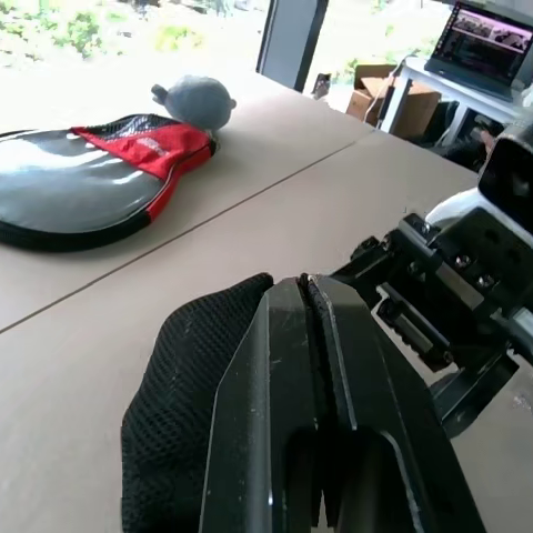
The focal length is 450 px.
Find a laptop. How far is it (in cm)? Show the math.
Pixel: (482, 47)
Edges: (442, 35), (521, 64)
Apparent span = √((521 - 442)² + (64 - 35)²) = 84 px
Real span ≈ 24.1 cm
Depth = focal length · real span / apparent span = 450 · 24.1 / 84 = 129.1 cm
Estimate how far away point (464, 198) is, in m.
0.179
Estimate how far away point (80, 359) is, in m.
0.264
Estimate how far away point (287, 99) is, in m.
0.722
